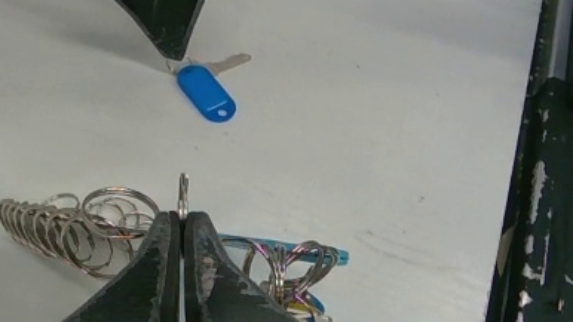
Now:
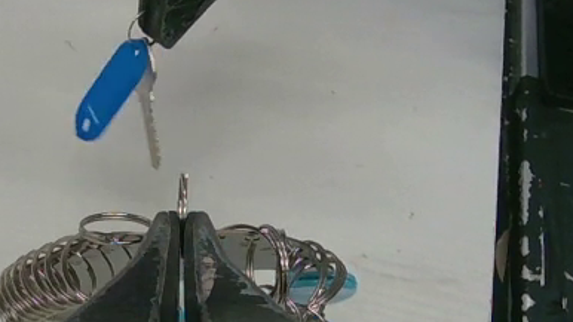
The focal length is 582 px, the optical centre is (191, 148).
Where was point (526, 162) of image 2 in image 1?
[541, 163]
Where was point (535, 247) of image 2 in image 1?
[539, 246]
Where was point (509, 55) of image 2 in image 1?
[538, 55]
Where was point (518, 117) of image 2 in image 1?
[540, 118]
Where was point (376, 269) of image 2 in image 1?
[379, 247]
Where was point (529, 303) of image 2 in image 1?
[526, 300]
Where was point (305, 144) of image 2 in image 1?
[322, 114]
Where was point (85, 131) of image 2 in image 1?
moved
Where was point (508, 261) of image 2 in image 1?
[509, 257]
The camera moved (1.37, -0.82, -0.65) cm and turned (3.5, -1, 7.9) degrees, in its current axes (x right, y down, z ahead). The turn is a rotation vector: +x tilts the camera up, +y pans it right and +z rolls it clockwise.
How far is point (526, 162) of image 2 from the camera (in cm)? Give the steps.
Match in image 1: (541, 163)
Lens distortion: small
Corrected for the turn = (541, 163) rotated by (-3.5, 1, -7.9) degrees = (556, 149)
Parallax in x = 556 - 526 = 30 px
Pixels from centre = 556 - 191 = 365 px
Depth = (focal length * move right - pixels from centre * move ahead) / parallax = (582 * 1.37 - 365 * (-0.65)) / 30 = (797.34 - (-237.25)) / 30 = 1034.59 / 30 = 34.5 cm
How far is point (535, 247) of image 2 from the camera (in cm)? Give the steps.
Match in image 1: (539, 246)
Lens distortion: small
Corrected for the turn = (539, 246) rotated by (-3.5, 1, -7.9) degrees = (569, 233)
Parallax in x = 569 - 535 = 34 px
Pixels from centre = 569 - 191 = 378 px
Depth = (focal length * move right - pixels from centre * move ahead) / parallax = (582 * 1.37 - 378 * (-0.65)) / 34 = (797.34 - (-245.7)) / 34 = 1043.04 / 34 = 30.7 cm
